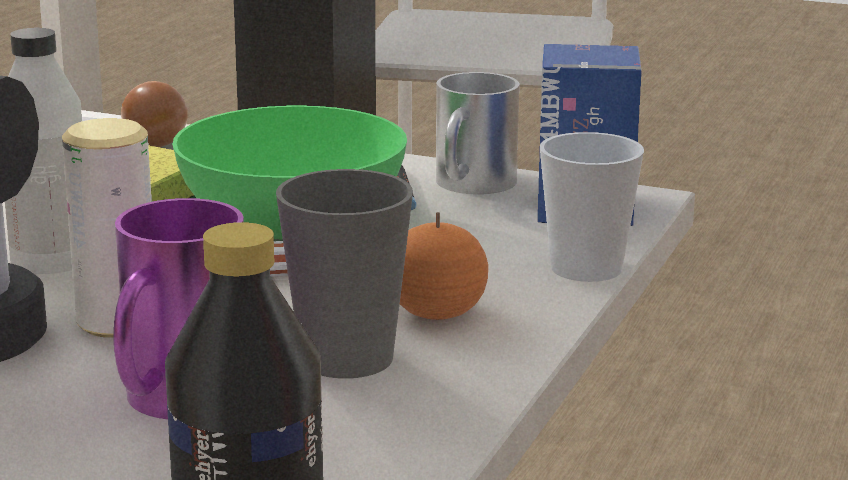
### what is distance of pixel (245,83) to the camera
2.628m

### what is distance of the mug @ (477,132) to the camera
1.313m

### what is distance of pixel (194,424) to the camera
0.714m

### what is distance of the bottle @ (243,372) to the camera
0.703m

### what is distance of pixel (45,42) to the camera
1.131m

### what is distance of pixel (124,415) to the camera
0.973m

### Please tell me whether the bowl @ (280,153) or the can @ (94,208) is farther from the camera.
the bowl

### whether pixel (290,270) is farther from the viewer than pixel (843,301)
no

